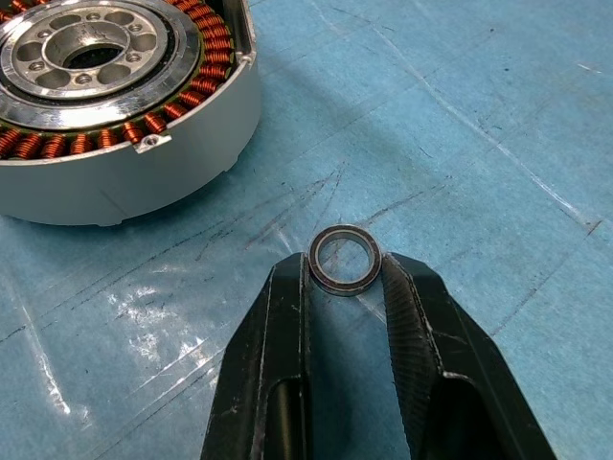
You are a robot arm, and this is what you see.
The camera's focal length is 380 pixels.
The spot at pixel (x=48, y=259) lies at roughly 10.7 cm from the camera.
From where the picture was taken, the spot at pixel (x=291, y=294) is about 7.6 cm away.
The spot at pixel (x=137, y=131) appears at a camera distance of 9.5 cm.
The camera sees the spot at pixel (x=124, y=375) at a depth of 9.3 cm.
